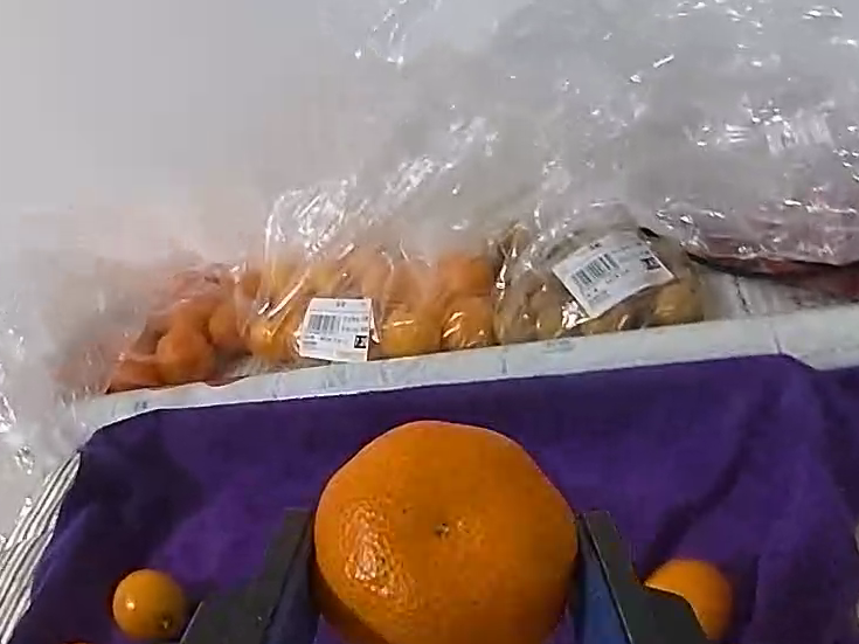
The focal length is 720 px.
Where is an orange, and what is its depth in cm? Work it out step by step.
Position in the image: (441, 530)
Endpoints: (316, 552), (574, 557)
Apparent span = sqrt((574 - 316)^2 + (557 - 552)^2) = 258 px
Actual span ≈ 3.9 cm
Distance = focal length * actual span / apparent span = 720 * 3.9 / 258 = 10.9 cm
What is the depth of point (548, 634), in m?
0.105
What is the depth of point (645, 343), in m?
0.309
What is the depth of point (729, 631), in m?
0.208
